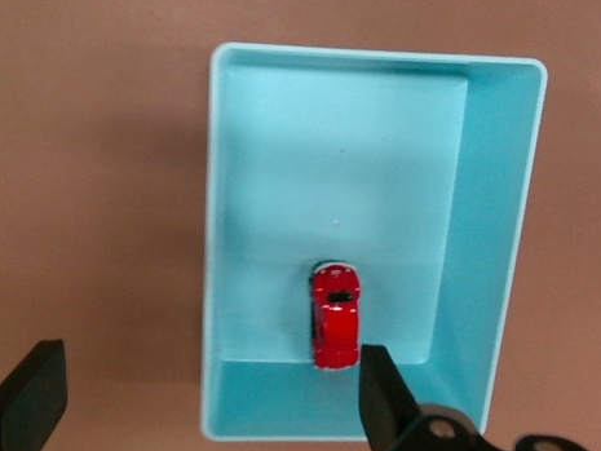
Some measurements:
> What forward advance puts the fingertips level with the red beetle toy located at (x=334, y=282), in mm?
Estimated 289mm.
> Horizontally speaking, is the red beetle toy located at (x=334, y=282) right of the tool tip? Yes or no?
yes
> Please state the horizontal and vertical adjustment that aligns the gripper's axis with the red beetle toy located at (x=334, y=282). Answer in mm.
The gripper should go 91mm to the right and 73mm down.
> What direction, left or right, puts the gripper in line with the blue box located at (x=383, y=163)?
It's right for the blue box located at (x=383, y=163).
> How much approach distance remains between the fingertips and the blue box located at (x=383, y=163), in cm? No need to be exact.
31cm ahead.
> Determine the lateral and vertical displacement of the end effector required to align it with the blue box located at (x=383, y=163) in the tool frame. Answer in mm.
To line the gripper up with the blue box located at (x=383, y=163) in its own frame, it should move 138mm to the right and 35mm up.
